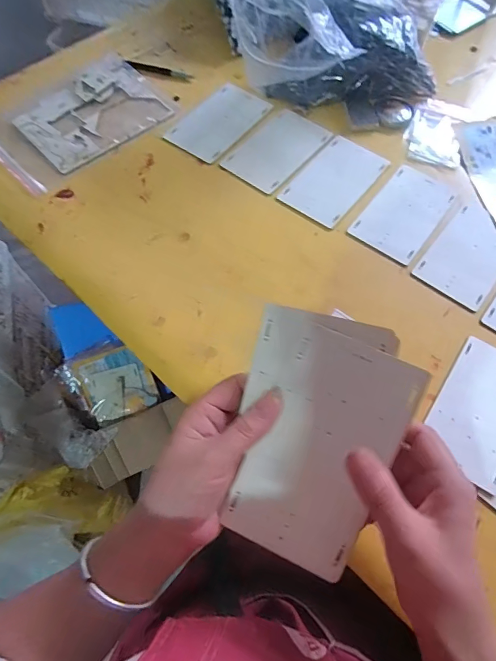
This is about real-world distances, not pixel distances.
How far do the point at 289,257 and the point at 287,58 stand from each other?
0.33 m

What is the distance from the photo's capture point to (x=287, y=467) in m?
0.29

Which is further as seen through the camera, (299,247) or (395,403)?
(299,247)

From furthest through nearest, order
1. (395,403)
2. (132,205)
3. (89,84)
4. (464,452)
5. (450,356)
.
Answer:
(89,84) → (132,205) → (450,356) → (464,452) → (395,403)

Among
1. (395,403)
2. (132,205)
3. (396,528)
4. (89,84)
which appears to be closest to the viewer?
(396,528)

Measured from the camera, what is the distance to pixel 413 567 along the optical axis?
0.22m

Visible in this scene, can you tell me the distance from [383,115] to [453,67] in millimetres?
207

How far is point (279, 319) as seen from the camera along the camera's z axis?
307mm

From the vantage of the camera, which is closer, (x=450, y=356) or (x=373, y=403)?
(x=373, y=403)

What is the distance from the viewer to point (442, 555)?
0.730 ft

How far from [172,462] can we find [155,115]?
0.62m

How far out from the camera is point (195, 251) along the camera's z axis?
0.57 m

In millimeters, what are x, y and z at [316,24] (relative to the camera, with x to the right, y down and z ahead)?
(97, -415, 581)

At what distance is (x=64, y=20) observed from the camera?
165.7cm

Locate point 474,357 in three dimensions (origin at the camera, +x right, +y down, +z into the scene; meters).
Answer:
(0.283, 0.034, 0.476)

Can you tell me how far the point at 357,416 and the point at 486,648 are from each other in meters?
0.16

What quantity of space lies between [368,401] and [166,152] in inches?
21.67

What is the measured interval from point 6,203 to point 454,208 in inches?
25.67

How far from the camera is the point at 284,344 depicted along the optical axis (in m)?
0.30

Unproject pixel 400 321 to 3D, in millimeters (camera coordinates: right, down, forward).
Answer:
(197, -10, 504)

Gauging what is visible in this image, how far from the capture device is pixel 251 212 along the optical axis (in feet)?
1.98

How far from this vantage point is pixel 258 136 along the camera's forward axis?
683 mm

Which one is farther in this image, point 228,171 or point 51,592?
point 228,171
